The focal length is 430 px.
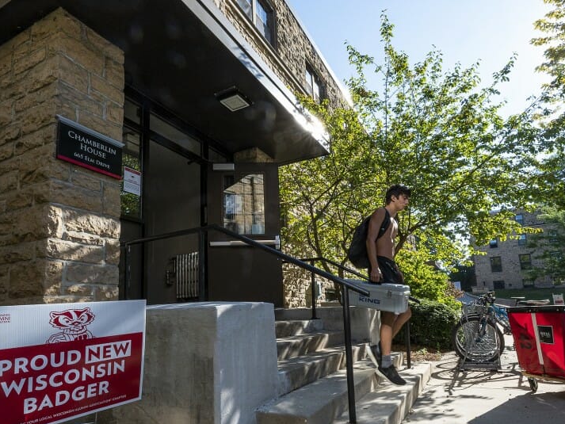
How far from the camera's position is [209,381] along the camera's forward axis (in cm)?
253

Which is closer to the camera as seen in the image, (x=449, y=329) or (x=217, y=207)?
(x=217, y=207)

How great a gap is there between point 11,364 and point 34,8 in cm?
291

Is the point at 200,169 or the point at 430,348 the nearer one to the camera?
the point at 200,169

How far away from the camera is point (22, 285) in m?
3.19

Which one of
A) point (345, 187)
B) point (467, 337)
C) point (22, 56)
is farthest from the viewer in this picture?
point (345, 187)

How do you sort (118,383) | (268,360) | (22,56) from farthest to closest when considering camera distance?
(22,56) → (268,360) → (118,383)

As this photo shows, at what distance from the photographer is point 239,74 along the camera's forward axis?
4.69 m

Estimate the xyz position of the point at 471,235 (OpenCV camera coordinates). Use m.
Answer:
(3.66, 0.46, 8.29)

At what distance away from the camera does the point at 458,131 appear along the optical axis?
7.34 metres

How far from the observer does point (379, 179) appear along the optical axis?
773 cm

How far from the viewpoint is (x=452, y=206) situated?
7.55 m

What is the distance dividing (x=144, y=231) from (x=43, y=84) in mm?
1952

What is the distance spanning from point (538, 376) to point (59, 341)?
14.4 feet

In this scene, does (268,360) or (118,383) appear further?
(268,360)

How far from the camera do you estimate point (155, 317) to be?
9.34 feet

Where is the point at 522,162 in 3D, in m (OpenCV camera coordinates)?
(4.23, -0.88, 7.56)

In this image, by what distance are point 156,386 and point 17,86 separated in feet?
9.02

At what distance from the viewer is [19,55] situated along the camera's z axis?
3630mm

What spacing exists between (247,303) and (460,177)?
5.87 m

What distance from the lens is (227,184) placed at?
661 centimetres

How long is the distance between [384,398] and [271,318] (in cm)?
136

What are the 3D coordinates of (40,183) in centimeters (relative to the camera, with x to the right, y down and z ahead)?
(-187, -22, 325)
